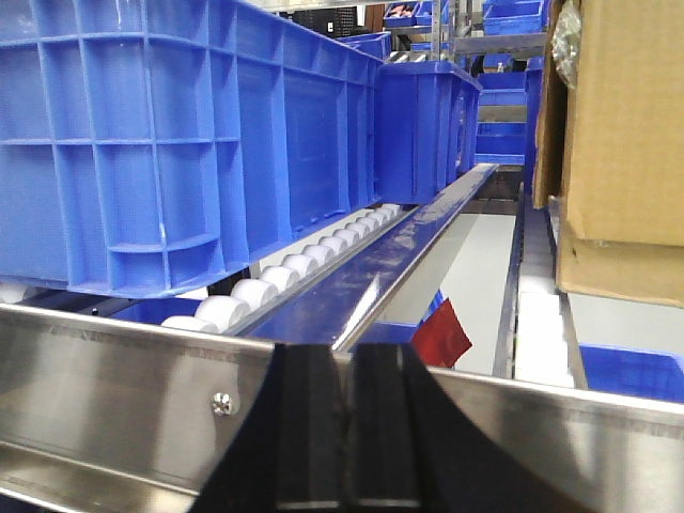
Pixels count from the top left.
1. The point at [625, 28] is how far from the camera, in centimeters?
It's 27.5 cm away.
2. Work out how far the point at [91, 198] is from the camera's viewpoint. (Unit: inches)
I'd estimate 11.1 in.
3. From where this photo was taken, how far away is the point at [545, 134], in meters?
0.324 m or so.
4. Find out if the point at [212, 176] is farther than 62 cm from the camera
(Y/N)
N
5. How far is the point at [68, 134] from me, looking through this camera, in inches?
Looks like 10.9 in.
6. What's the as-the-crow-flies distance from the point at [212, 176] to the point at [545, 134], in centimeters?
19.9 cm
